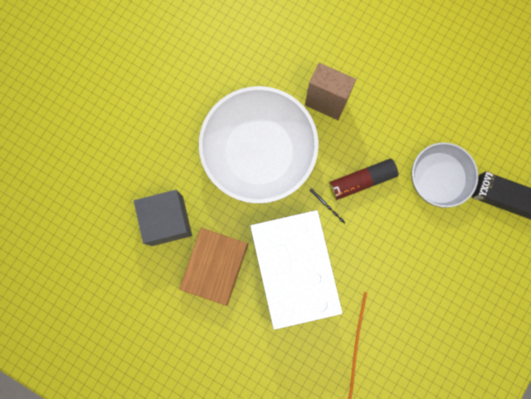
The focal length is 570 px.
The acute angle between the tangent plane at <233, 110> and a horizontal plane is 52 degrees.
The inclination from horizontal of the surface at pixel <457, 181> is 0 degrees.
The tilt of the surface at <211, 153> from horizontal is 52 degrees.
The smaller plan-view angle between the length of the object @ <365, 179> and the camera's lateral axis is 21 degrees.
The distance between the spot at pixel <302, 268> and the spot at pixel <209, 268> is 99 millimeters.
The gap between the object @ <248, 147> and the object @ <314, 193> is 22 millimeters.
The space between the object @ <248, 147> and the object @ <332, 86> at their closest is 12 millimeters.
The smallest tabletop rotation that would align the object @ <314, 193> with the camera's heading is 42 degrees.
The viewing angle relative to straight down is 9 degrees.
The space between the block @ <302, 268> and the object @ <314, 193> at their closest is 18 millimeters.
